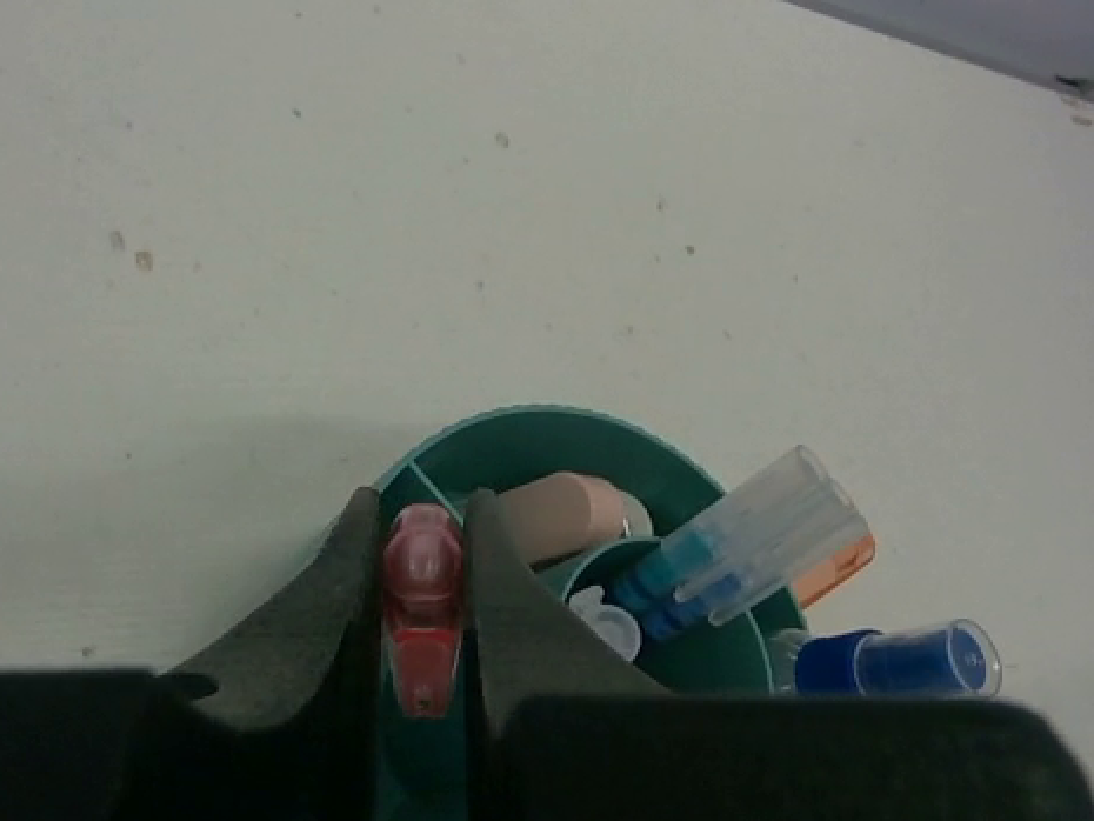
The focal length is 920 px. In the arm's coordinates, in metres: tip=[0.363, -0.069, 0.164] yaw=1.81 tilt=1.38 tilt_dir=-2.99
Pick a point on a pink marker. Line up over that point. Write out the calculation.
Pink marker: pixel (424, 549)
Spot straight below the gripper: (213, 718)
Offset right in the image ≈ -0.011 m (measured parallel to the ground, though from here the point appears right of the landing spot)
Offset up in the image ≈ -0.010 m (measured parallel to the ground, though from here the point appears above the landing spot)
Image right, in the arm's axes = (cos(yaw), sin(yaw)) = (cos(1.81), sin(1.81)) = (-0.237, 0.972)
Image up, in the arm's axes = (-sin(yaw), cos(yaw)) = (-0.972, -0.237)
Move = offset right × image right + offset up × image up = -0.011 × (-0.237, 0.972) + (-0.010) × (-0.972, -0.237) = (0.012, -0.008) m
Target = tip + move = (0.363, -0.069) + (0.012, -0.008) = (0.375, -0.077) m
Length of the move = √(0.012² + (-0.008)²) = 0.014 m
Lined up to begin with (within 0.02 m)? 0.014 < 0.02, so yes
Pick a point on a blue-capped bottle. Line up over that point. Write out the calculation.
Blue-capped bottle: pixel (946, 659)
Spot straight below the gripper: (213, 718)
Offset right in the image ≈ 0.120 m
Offset up in the image ≈ -0.005 m (measured parallel to the ground, though from here the point appears above the landing spot)
Image right, in the arm's axes = (cos(yaw), sin(yaw)) = (cos(1.81), sin(1.81)) = (-0.237, 0.972)
Image up, in the arm's axes = (-sin(yaw), cos(yaw)) = (-0.972, -0.237)
Move = offset right × image right + offset up × image up = 0.120 × (-0.237, 0.972) + (-0.005) × (-0.972, -0.237) = (-0.024, 0.118) m
Target = tip + move = (0.363, -0.069) + (-0.024, 0.118) = (0.339, 0.049) m
Length of the move = √((-0.024)² + 0.118²) = 0.120 m
Lined up to begin with (within 0.02 m)? 0.120 ≥ 0.02, so no
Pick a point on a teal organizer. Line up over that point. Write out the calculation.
Teal organizer: pixel (509, 448)
Spot straight below the gripper: (213, 718)
Offset right in the image ≈ 0.054 m
Offset up in the image ≈ 0.062 m
Image right, in the arm's axes = (cos(yaw), sin(yaw)) = (cos(1.81), sin(1.81)) = (-0.237, 0.972)
Image up, in the arm's axes = (-sin(yaw), cos(yaw)) = (-0.972, -0.237)
Move = offset right × image right + offset up × image up = 0.054 × (-0.237, 0.972) + 0.062 × (-0.972, -0.237) = (-0.073, 0.038) m
Target = tip + move = (0.363, -0.069) + (-0.073, 0.038) = (0.290, -0.031) m
Length of the move = √((-0.073)² + 0.038²) = 0.082 m
Lined up to begin with (within 0.02 m)? 0.082 ≥ 0.02, so no
